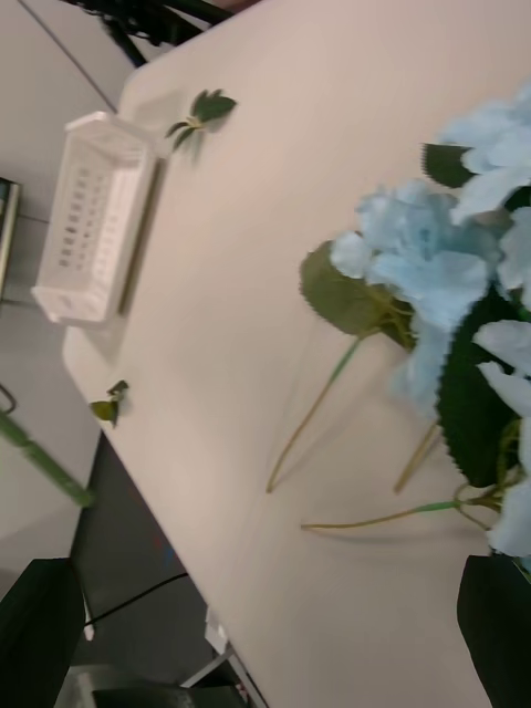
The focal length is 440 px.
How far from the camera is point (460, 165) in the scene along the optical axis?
252 millimetres

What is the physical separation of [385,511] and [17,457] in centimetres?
273.7

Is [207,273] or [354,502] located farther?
[207,273]

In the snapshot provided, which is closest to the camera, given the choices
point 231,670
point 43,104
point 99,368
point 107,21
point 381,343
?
point 381,343

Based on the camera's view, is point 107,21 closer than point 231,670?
No

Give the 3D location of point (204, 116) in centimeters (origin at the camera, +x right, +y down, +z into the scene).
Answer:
(-8.5, -36.2, 65.5)

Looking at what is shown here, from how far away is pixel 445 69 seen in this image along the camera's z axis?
1.133 feet

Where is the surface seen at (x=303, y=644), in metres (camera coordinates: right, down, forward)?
(0.039, 0.256, 0.382)

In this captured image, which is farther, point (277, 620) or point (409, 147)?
point (277, 620)

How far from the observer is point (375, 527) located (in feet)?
1.117

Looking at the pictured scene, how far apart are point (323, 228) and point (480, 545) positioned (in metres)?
0.304

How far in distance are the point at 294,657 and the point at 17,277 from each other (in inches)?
89.87

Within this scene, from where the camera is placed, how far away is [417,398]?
10.24 inches

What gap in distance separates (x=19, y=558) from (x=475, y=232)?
3.313 meters

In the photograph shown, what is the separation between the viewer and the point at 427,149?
0.892 ft

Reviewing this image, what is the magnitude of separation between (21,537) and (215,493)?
2.828m

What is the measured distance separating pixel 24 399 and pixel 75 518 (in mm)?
971

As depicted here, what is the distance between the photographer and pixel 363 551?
1.138 ft

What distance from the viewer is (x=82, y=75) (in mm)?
2085

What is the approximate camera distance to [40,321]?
2.379 meters

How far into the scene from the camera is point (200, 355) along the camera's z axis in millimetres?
584

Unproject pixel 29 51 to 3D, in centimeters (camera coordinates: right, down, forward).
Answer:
(-103.9, -137.1, 193.7)

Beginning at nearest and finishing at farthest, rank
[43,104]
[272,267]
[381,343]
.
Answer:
[381,343], [272,267], [43,104]
